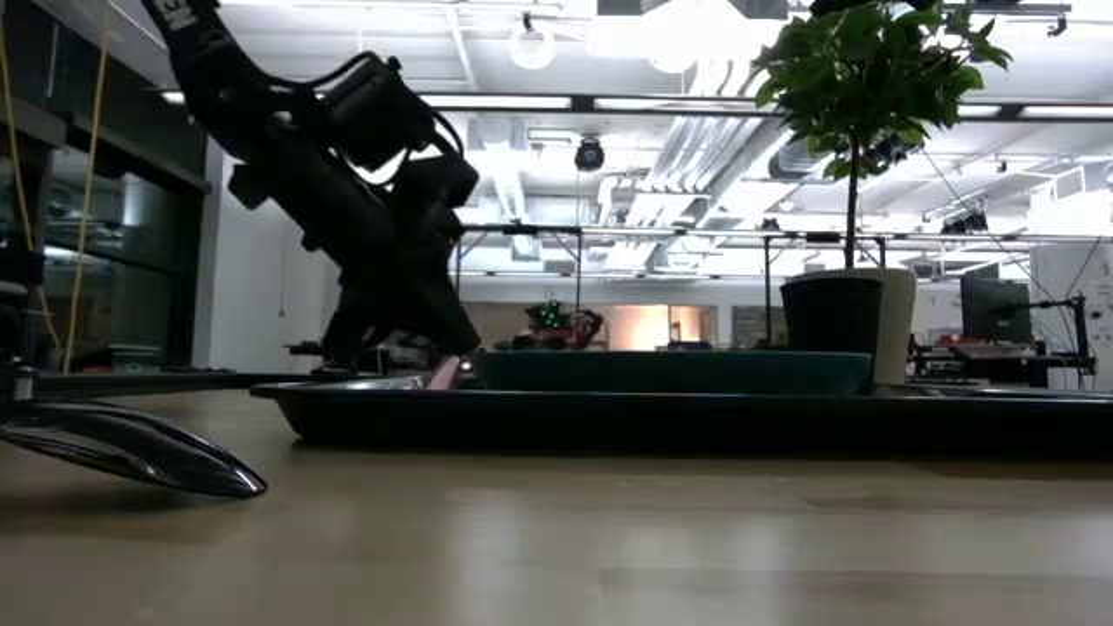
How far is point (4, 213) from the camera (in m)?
0.409
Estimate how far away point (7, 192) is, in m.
0.415
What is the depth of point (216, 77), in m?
0.417
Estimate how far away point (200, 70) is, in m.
0.415
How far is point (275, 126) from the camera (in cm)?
43.2
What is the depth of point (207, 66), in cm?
41.7
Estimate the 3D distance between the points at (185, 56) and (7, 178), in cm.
15.4
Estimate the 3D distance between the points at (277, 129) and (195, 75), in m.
0.063
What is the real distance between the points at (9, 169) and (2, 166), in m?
0.008
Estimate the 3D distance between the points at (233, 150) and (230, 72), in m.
0.057
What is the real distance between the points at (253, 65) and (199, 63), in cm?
3.6
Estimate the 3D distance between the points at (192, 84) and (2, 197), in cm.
15.9
